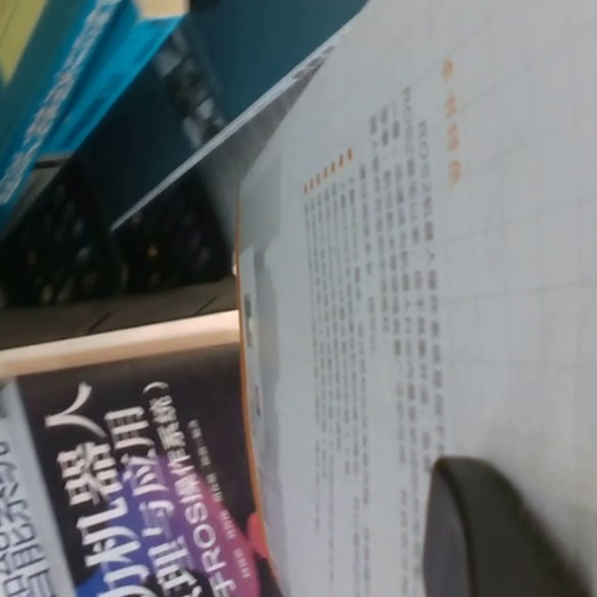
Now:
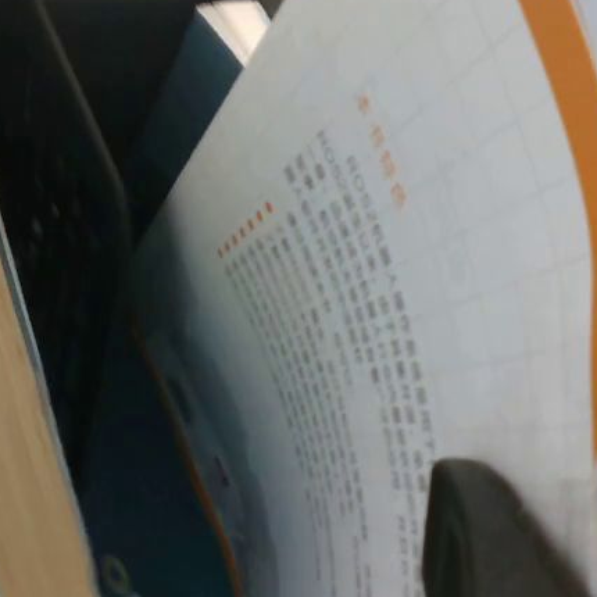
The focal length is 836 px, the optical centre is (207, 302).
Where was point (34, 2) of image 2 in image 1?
out of view
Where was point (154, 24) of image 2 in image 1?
out of view
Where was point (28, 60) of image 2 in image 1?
out of view
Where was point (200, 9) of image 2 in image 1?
out of view
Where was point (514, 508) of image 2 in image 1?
on the gripper
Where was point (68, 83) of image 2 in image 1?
out of view
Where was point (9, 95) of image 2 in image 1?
out of view
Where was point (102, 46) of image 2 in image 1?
out of view
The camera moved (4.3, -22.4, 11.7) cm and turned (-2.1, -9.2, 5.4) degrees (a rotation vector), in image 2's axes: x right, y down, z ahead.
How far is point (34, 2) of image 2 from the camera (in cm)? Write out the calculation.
Same point in image 1: out of view, so can't triangulate
Estimated depth ≈ 23.0 cm
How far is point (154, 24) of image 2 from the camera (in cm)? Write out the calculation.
Same point in image 1: out of view, so can't triangulate
Estimated depth ≈ 26.5 cm
